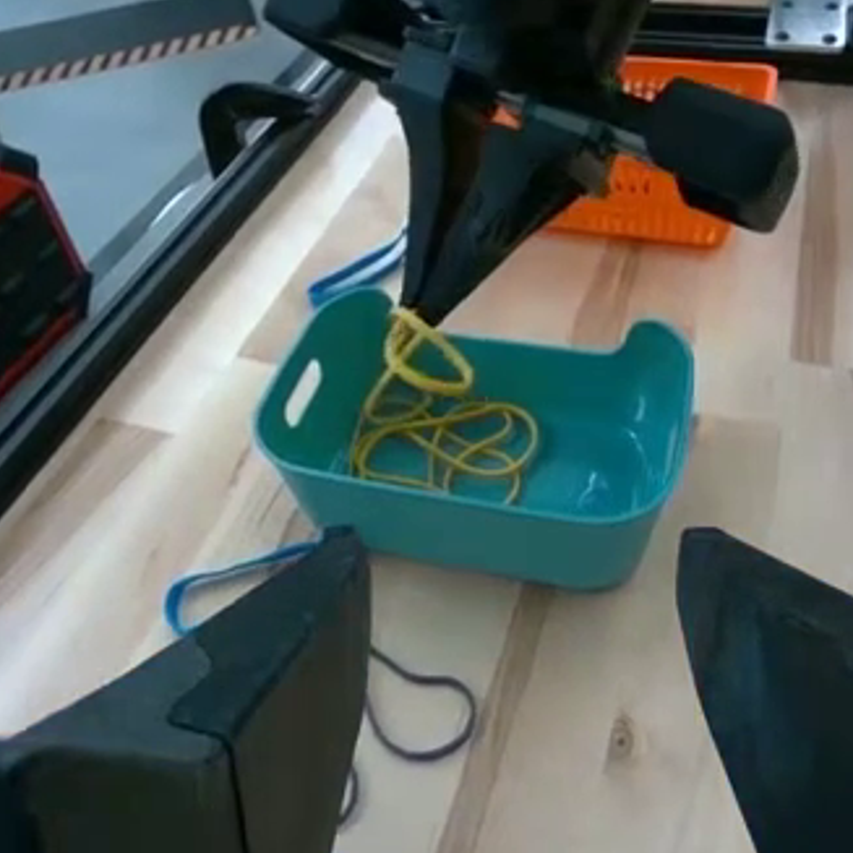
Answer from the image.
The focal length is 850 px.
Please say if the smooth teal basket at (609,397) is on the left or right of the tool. Right
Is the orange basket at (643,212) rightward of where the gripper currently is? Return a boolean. True
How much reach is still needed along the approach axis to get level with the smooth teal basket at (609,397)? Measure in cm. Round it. 24 cm
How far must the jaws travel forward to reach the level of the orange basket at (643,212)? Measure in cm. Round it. 36 cm
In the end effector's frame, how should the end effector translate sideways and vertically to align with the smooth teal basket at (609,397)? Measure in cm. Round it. 6 cm to the right; 6 cm down
